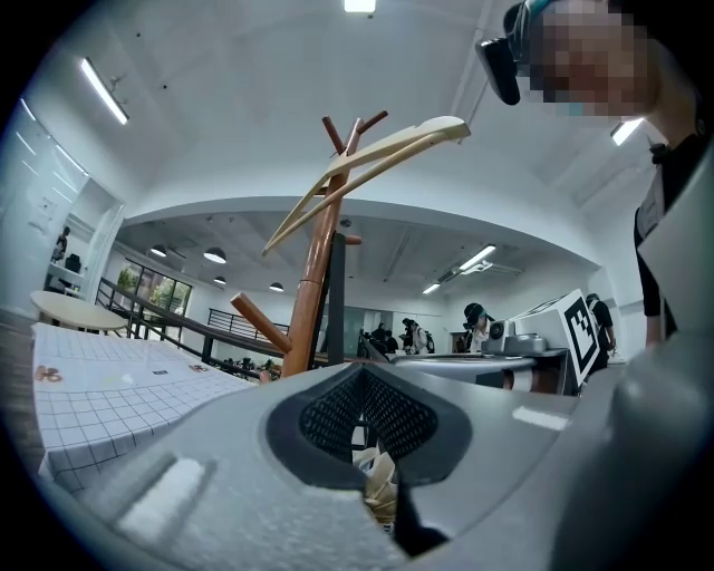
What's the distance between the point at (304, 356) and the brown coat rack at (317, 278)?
Around 0.10m, point to point.
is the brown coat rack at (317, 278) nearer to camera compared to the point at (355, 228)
Yes.
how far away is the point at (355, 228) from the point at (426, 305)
3.82m
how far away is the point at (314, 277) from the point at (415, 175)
Roughly 1.64m.
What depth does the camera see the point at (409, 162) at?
The camera is 1.43m from the point at (409, 162).
